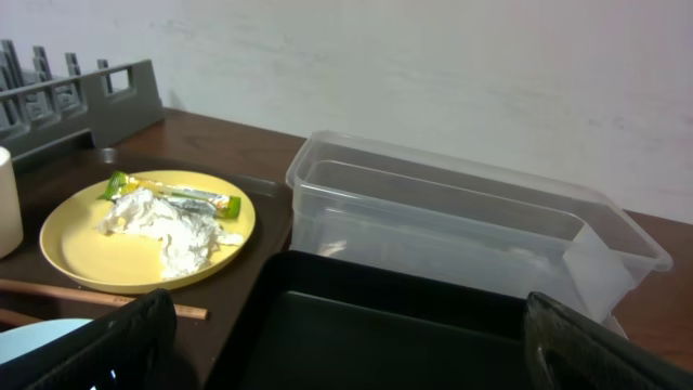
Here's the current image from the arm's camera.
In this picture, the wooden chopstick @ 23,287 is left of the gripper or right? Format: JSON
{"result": "left"}
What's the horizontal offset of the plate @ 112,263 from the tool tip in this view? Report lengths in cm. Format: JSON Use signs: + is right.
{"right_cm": -20.6}
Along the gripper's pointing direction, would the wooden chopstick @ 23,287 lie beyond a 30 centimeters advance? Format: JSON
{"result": false}
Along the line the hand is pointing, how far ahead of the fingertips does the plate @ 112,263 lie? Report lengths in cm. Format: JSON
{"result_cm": 18.2}
